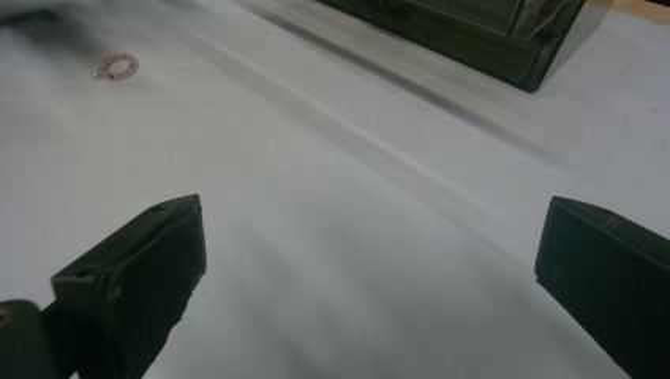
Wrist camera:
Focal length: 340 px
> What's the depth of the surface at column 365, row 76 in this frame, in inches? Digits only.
9.0
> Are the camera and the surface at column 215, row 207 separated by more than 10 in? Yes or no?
no
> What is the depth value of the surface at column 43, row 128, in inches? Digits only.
7.8
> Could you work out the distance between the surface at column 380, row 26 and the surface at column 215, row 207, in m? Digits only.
0.195
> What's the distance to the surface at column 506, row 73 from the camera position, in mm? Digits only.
221
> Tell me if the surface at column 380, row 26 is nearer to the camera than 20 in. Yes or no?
yes
